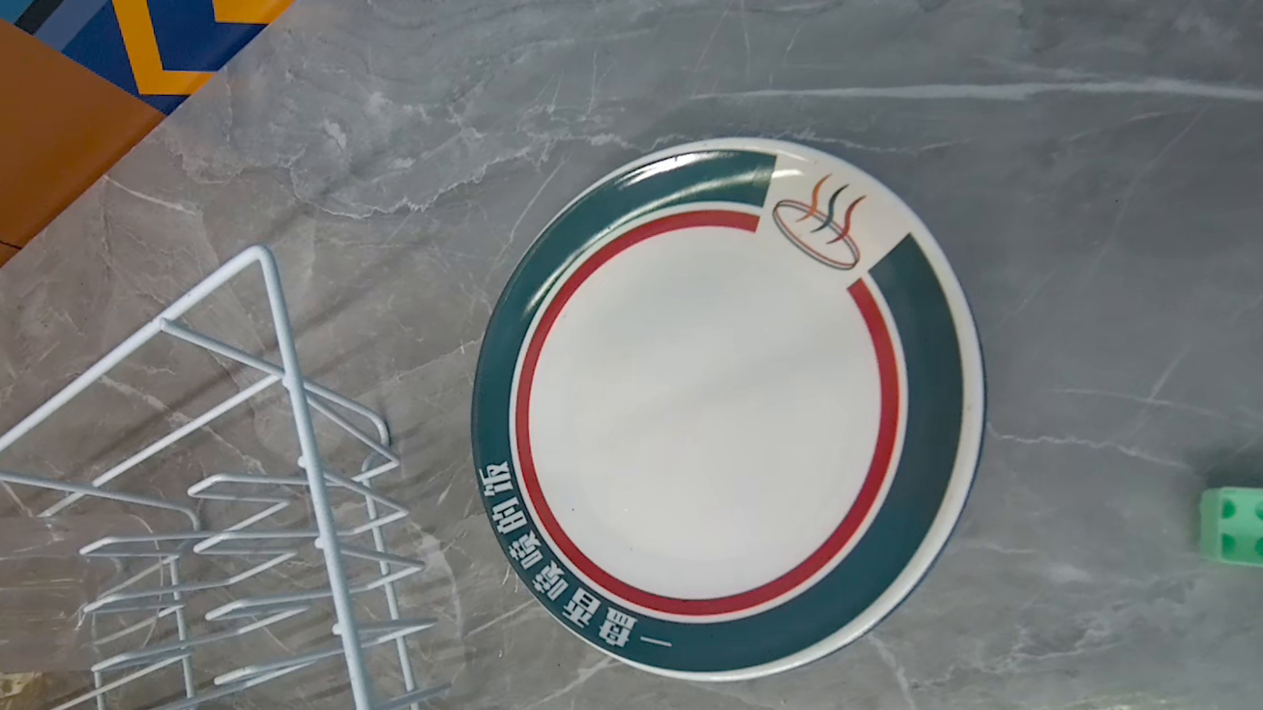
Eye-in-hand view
**Which way should the camera turn, right or left, for the green block at pixel [1258, 514] to still be visible after whatever is at the centre of the current view has left the frame?**
right

**To keep a napkin apart from the green block at pixel [1258, 514], which side of the photo, left or right, should it be placed on?**
left

